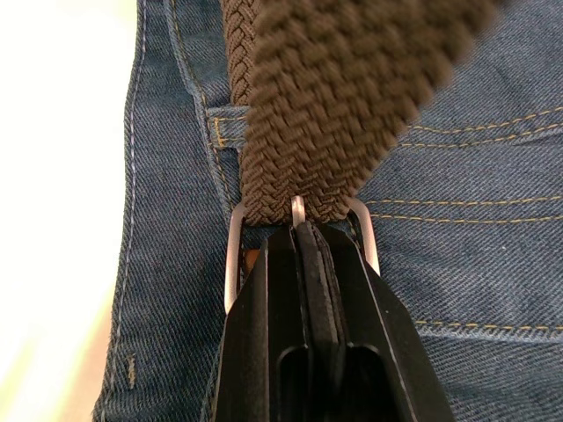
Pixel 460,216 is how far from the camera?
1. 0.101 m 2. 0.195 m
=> 1
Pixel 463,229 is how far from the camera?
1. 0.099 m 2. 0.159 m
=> 1
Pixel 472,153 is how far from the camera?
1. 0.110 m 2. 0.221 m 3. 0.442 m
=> 1
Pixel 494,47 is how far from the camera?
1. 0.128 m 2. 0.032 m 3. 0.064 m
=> 1
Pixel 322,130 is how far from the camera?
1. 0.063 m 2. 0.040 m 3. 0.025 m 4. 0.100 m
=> 1
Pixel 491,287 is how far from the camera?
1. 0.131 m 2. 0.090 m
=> 2
